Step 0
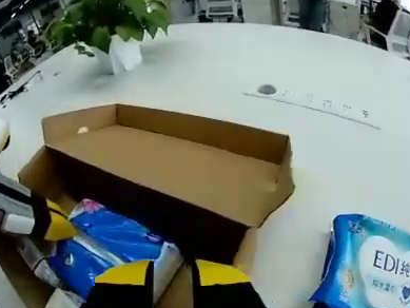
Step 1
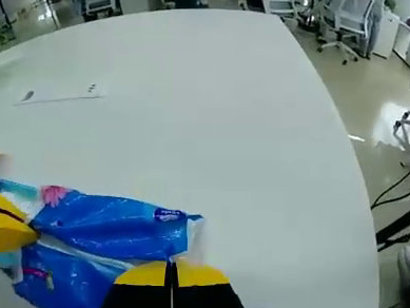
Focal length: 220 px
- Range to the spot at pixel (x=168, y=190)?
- about 25.8 cm
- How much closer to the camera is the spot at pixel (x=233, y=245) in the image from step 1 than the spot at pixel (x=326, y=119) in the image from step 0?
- 13.4 cm
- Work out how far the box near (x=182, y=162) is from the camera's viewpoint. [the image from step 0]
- about 24.6 cm
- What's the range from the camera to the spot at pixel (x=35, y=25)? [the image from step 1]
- about 348.8 cm
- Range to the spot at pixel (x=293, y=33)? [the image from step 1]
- about 256.5 cm
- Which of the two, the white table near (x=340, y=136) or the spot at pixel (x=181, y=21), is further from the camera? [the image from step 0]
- the spot at pixel (x=181, y=21)
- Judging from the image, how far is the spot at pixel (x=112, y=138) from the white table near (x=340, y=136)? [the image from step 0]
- about 36.1 cm
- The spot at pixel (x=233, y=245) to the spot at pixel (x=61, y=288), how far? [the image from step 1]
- about 16.8 cm
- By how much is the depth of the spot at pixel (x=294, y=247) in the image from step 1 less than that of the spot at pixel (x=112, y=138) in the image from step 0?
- 9.4 cm
